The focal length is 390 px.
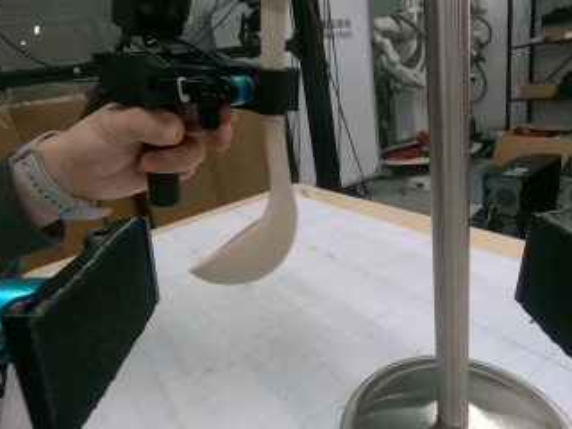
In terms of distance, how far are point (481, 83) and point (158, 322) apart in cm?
373.6

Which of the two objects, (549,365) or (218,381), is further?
(218,381)

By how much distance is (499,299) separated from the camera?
0.369 meters

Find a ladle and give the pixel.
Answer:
(251, 256)

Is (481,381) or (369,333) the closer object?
(481,381)

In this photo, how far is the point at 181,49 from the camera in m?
0.260

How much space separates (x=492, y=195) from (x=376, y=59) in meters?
1.847

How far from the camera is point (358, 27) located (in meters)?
2.671

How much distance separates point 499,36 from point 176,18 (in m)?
3.679

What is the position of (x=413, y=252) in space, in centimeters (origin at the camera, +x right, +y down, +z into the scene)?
(16.3, 4.9, 49.1)

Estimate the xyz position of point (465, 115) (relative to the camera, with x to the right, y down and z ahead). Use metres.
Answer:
(0.082, -0.045, 0.176)

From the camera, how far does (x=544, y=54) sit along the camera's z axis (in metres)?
2.961

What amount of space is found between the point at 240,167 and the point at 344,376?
2031 millimetres

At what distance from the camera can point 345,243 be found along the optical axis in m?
0.548

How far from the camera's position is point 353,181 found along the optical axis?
2839mm

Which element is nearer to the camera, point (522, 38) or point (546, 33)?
point (546, 33)

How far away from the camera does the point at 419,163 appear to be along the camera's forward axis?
3.133m

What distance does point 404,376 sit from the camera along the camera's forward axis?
0.298 meters
